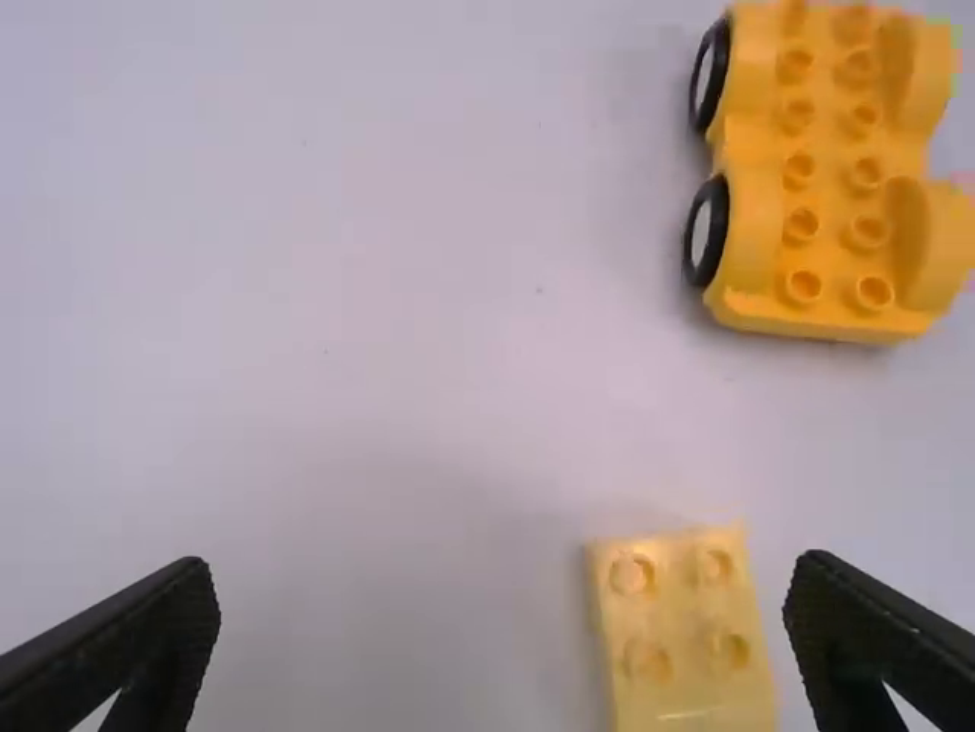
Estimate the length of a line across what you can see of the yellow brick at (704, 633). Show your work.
True span: about 3.2 cm
Opposite edges: (601, 644), (761, 627)
Span in pixels = sqrt((761 - 601)^2 + (644 - 627)^2) = 161 px
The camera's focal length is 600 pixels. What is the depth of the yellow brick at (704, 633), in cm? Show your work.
Distance from the camera = focal length * true span / span in pixels = 600 * 3.2 / 161 = 11.9 cm
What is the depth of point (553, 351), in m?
0.157
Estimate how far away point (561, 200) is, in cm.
16.7
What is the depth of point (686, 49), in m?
0.180
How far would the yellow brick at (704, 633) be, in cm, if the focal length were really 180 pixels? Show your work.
Distance from the camera = focal length * true span / span in pixels = 180 * 3.2 / 161 = 3.6 cm
